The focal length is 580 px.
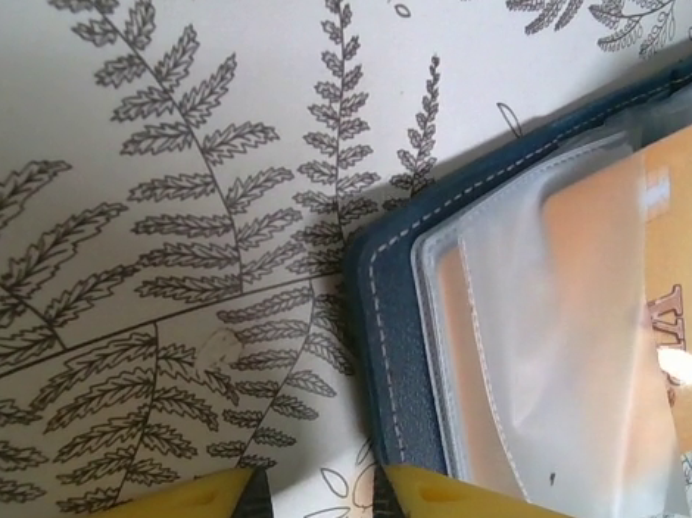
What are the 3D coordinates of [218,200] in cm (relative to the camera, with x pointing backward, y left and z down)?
(-7.5, 1.7, -0.8)

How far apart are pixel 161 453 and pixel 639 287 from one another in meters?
0.105

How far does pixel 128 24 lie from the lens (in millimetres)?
63

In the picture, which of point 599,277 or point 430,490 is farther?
point 599,277

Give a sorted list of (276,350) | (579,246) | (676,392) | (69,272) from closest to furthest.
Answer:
(69,272) < (276,350) < (579,246) < (676,392)

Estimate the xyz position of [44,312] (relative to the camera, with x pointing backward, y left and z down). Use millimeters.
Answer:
(-64, 35, 6)

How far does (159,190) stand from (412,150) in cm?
4.4

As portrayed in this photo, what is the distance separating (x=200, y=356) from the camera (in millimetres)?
79

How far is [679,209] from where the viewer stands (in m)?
0.125

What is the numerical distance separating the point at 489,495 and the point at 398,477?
0.013m

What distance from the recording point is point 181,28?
6.7 cm

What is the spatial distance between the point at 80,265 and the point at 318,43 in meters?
0.043

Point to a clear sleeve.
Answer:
[541, 367]

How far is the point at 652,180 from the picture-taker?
12.0cm

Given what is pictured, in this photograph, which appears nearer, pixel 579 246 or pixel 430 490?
pixel 430 490

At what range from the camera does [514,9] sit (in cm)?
10.5

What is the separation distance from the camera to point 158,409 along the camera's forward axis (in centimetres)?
7.6

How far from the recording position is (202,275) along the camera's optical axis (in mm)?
76
